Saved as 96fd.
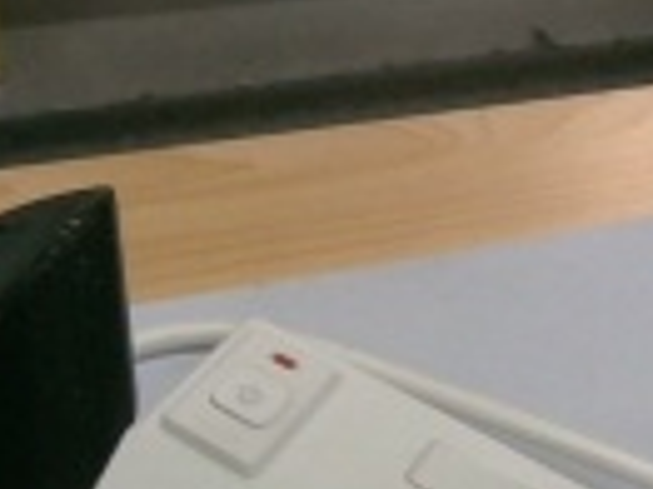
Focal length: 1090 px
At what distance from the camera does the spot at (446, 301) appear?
~0.33 m
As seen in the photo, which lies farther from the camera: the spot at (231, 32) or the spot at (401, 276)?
the spot at (231, 32)
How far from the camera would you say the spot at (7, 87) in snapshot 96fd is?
~1.50 m
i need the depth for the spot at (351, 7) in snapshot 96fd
~1.67 m
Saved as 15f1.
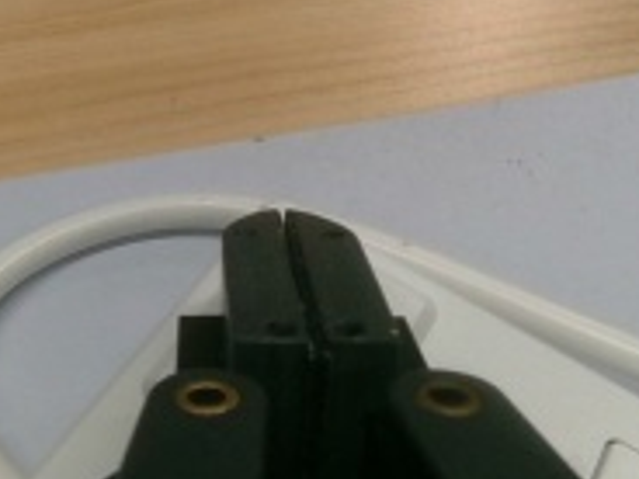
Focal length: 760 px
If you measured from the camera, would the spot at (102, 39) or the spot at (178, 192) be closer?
the spot at (178, 192)
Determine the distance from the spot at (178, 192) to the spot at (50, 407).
~0.05 m
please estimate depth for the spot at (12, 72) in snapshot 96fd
~1.53 m
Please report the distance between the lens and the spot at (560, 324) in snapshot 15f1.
~0.14 m
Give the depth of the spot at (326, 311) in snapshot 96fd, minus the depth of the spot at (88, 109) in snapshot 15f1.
0.13 m
